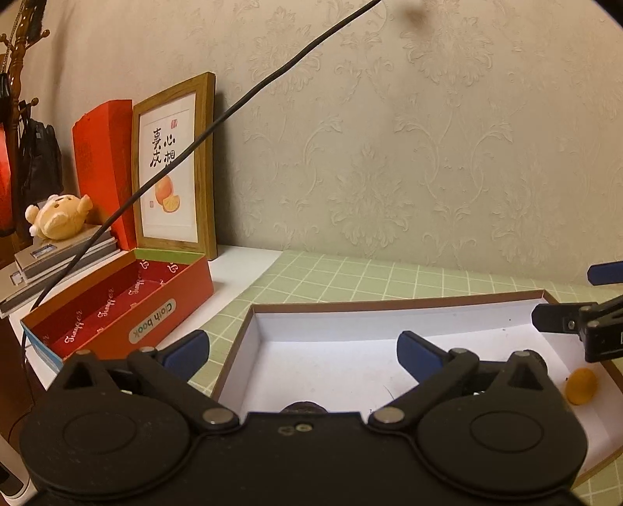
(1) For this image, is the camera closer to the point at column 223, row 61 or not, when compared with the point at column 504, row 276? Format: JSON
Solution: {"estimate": false}
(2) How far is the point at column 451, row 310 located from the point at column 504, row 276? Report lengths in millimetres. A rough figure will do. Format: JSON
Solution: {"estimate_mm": 188}
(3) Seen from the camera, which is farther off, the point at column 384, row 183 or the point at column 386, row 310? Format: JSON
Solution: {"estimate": "point at column 384, row 183"}
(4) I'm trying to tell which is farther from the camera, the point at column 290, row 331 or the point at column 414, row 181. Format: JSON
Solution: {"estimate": "point at column 414, row 181"}
